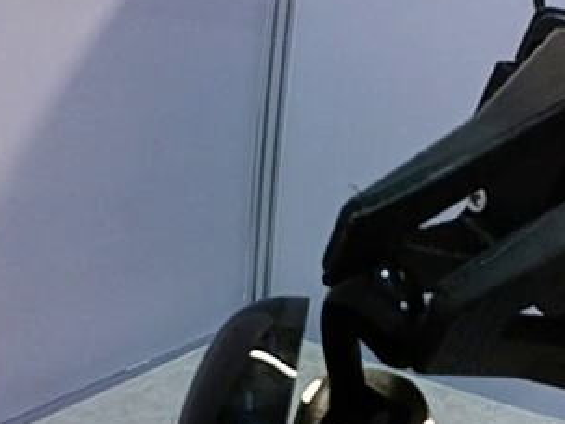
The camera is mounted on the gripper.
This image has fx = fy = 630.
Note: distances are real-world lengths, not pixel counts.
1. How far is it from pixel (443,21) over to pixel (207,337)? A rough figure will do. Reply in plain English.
It's about 60 centimeters.
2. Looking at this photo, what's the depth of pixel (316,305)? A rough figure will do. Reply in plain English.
It's 106 centimeters away.
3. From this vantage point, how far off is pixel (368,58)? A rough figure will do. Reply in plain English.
Looks like 93 centimeters.
